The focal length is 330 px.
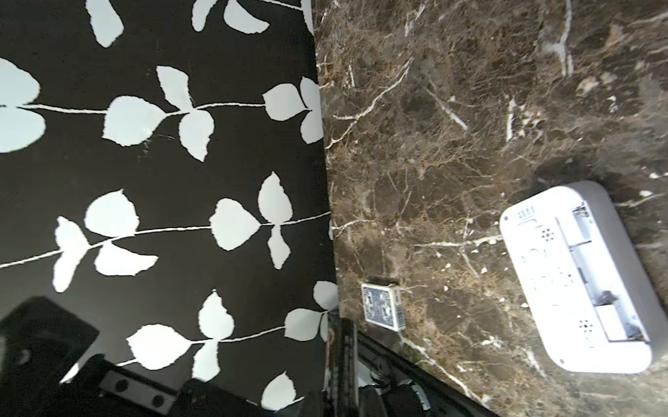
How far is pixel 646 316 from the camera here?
22.9cm

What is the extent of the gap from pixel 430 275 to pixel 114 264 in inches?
20.98

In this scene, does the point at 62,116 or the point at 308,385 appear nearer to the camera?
the point at 62,116

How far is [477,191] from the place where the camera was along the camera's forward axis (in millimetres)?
379

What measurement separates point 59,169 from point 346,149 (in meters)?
0.48

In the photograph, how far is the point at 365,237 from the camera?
60.2 centimetres

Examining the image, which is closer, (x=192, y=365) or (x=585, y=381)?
(x=585, y=381)

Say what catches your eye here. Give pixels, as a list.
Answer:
- battery [342,352]

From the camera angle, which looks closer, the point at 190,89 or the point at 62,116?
the point at 62,116

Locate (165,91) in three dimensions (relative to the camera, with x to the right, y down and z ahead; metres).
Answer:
(-0.310, -0.202, 0.610)

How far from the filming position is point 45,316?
0.351ft

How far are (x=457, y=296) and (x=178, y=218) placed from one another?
506 millimetres

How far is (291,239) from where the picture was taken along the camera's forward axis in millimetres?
737

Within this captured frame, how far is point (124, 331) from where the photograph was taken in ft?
1.92

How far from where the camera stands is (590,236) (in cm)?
24.3

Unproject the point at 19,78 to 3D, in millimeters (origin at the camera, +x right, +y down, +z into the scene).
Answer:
(-485, -188, 513)

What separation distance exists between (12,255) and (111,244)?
12.6 cm

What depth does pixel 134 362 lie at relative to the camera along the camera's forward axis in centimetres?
59.3
